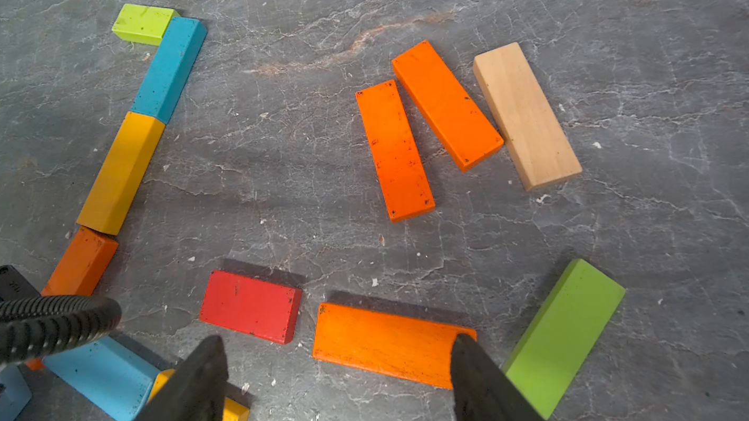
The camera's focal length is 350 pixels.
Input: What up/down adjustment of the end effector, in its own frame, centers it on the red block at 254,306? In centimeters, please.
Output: The gripper's vertical error to the red block at 254,306, expressed in its own frame, is 8.7cm down.
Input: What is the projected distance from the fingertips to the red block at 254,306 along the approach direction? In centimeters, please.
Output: 9.8cm along the approach axis.
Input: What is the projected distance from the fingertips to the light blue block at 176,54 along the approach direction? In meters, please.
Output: About 0.249m, forward only.
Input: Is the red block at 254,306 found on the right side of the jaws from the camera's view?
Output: no
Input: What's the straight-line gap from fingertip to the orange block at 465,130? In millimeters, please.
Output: Roughly 171mm.
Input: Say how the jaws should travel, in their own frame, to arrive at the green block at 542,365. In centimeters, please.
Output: Move 10.4cm to the right, 8.0cm down and 5.7cm forward.
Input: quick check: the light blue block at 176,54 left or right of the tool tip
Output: Hmm, left.
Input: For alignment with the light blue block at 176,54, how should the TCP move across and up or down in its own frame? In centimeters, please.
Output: Move 14.2cm to the left and 2.9cm up.
